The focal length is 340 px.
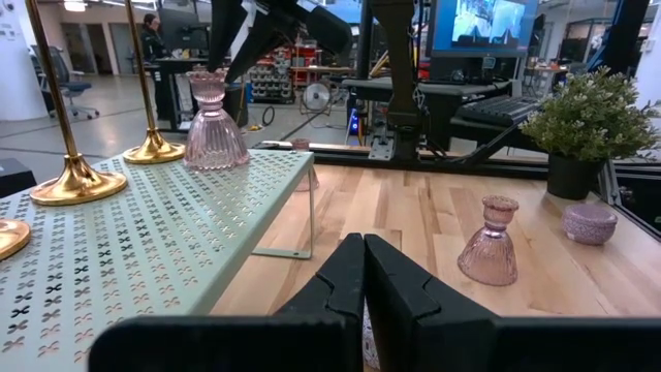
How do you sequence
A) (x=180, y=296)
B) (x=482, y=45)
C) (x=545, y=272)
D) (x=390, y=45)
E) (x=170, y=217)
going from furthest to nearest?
(x=482, y=45) > (x=390, y=45) > (x=545, y=272) > (x=170, y=217) > (x=180, y=296)

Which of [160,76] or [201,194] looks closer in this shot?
[201,194]

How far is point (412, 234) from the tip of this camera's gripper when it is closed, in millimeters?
421

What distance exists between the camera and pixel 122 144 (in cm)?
300.0

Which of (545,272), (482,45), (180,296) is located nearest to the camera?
(180,296)

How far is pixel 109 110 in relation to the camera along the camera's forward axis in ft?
13.186

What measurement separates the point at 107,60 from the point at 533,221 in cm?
536.4

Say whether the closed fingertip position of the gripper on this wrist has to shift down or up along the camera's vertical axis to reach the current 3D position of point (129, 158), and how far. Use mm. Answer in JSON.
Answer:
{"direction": "up", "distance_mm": 53}

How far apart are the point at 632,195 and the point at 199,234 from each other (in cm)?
81.8

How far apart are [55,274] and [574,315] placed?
46.2cm

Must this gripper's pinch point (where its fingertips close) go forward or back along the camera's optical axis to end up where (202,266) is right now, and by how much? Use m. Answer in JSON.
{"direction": "forward", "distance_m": 0.084}

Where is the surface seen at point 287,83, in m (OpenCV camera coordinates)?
(-0.571, -1.327, 4.173)

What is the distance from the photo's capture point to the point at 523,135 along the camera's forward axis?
73.7 cm

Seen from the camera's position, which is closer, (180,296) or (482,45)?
(180,296)

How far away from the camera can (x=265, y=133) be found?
10.958 ft

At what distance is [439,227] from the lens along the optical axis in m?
0.532

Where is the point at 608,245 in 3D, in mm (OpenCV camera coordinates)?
(402, 81, 482)

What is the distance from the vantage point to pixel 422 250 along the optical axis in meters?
0.477

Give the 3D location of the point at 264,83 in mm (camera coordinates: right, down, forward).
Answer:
(-852, -1323, 4157)

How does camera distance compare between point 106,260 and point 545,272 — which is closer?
point 106,260

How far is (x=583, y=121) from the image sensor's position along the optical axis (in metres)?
0.563

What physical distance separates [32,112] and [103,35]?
1.276 meters

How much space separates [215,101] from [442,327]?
360mm

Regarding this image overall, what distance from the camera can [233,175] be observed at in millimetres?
325

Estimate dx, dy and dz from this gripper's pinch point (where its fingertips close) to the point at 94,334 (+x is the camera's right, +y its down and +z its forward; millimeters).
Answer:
(-117, 46, 39)

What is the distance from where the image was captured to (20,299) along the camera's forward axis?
16.9 centimetres

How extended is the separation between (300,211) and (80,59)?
524.6 cm
